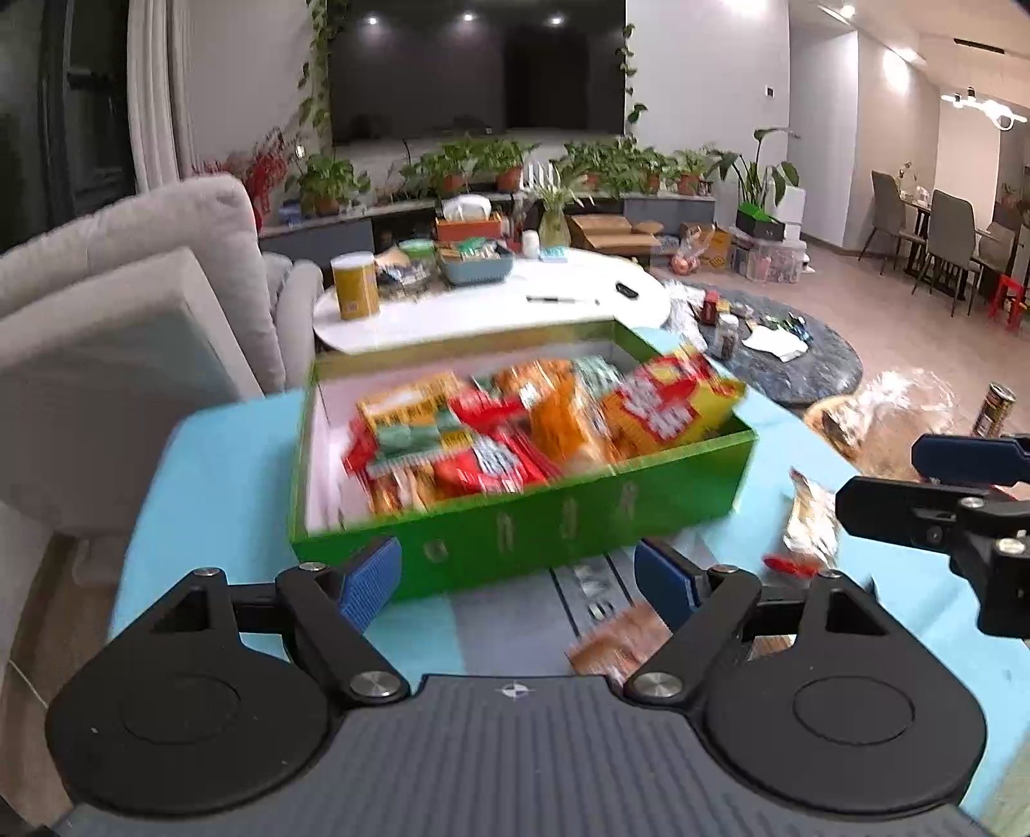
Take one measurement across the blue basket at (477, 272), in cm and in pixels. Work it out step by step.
True span ≈ 15.9 cm
Edges: (444, 276), (514, 258)
Span in the image = √((514 - 444)² + (276 - 258)²) = 72 px
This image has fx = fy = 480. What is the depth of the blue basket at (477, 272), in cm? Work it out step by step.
Distance from the camera = focal length · true span / span in the image = 480 · 15.9 / 72 = 106.0 cm
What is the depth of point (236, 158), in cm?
179.1
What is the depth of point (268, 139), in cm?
178.2
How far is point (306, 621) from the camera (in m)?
0.073
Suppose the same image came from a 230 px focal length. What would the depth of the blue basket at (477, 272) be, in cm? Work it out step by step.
Distance from the camera = focal length · true span / span in the image = 230 · 15.9 / 72 = 50.8 cm
